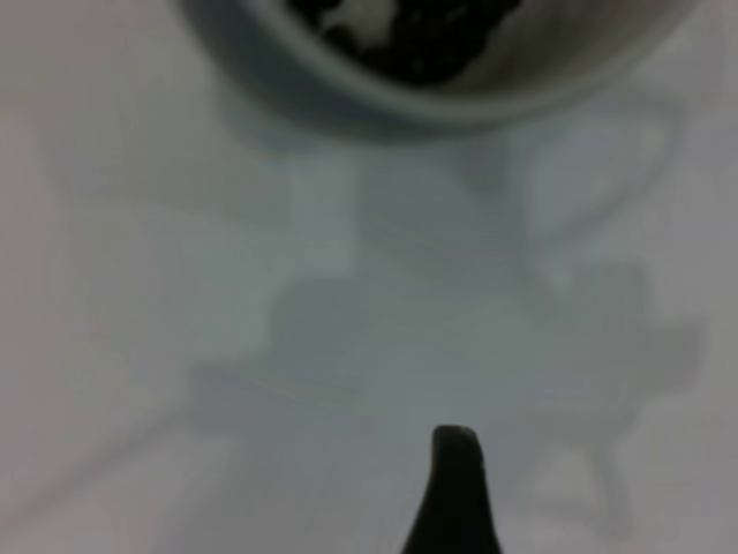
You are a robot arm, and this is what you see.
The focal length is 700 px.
(1) Estimate depth: the spot at (355, 358).
[A] 21 centimeters
[B] 43 centimeters
Solution: [A]
(2) Which one is less deep in the scene, the spot at (550, 525) or the spot at (136, 55)?
[A] the spot at (136, 55)
[B] the spot at (550, 525)
Solution: [A]
(3) How far is the spot at (589, 249) from me, looking through this camera?
[A] 5 centimeters
[B] 10 centimeters
[C] 21 centimeters
Solution: [C]
